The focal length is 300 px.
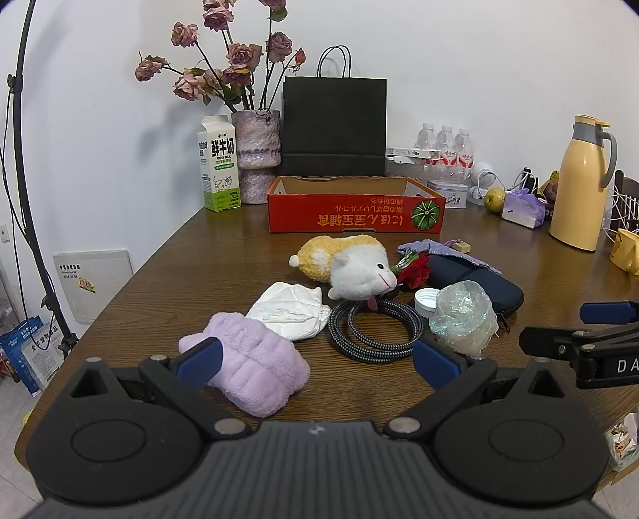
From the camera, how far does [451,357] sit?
10.4cm

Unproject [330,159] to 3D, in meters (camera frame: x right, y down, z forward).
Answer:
(0.032, -0.260, 0.696)

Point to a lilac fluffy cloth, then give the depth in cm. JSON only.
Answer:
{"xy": [256, 361], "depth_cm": 18.1}

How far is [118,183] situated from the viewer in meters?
0.779

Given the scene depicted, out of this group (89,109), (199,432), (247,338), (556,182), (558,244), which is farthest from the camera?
(556,182)

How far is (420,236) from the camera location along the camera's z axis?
521 mm

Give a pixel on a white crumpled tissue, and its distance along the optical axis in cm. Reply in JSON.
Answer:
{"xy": [294, 310], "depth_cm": 29.1}

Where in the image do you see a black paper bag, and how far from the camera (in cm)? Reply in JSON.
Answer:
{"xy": [334, 120], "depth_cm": 65.7}

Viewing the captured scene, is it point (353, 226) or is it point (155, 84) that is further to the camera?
point (155, 84)

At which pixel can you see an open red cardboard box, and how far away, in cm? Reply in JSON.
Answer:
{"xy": [356, 214], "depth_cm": 51.5}

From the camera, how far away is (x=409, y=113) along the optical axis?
750 mm

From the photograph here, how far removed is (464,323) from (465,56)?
88.8 cm

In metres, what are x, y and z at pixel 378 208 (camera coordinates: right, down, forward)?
(0.107, -0.100, 0.512)

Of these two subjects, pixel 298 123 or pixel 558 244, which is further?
pixel 298 123

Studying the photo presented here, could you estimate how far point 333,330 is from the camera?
0.258 m

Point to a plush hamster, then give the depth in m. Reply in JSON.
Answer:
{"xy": [352, 264], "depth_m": 0.270}

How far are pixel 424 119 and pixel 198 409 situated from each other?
90.2 cm

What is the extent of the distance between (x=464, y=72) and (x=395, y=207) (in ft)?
1.978

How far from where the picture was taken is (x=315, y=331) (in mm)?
265

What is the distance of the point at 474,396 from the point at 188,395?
0.081m

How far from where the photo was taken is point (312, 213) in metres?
0.512

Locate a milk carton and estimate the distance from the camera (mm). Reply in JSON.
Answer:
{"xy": [220, 164], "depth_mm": 640}

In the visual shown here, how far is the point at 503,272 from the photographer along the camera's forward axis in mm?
389
